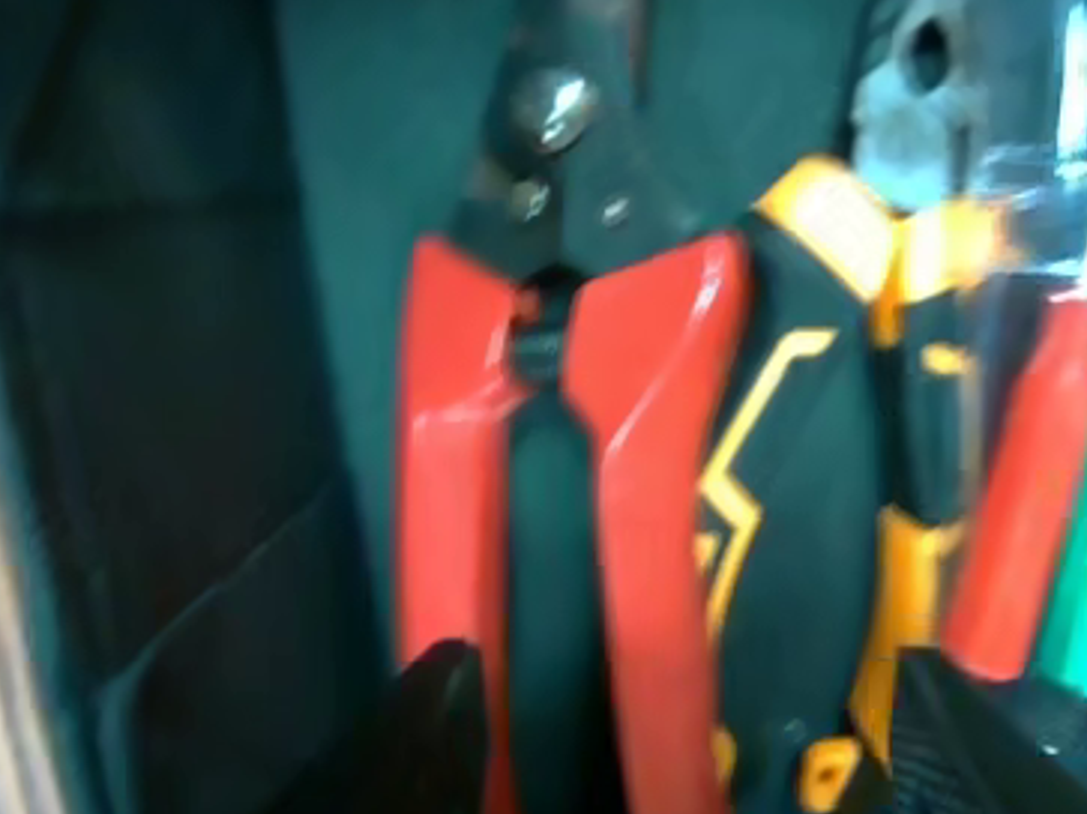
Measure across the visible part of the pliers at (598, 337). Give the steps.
Real size ≈ 4.7 cm
Endpoints: (405, 332), (734, 341)
Size in pixels = √((734 − 405)² + (341 − 332)²) = 329 px
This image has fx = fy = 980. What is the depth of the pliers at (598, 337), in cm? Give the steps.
Depth = focal length × real size / size in pixels = 980 × 4.7 / 329 = 14.0 cm
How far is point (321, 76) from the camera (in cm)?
14.5
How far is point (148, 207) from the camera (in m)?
0.10
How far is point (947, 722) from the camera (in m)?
0.08
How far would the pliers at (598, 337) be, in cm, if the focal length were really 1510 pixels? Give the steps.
Depth = focal length × real size / size in pixels = 1510 × 4.7 / 329 = 21.6 cm
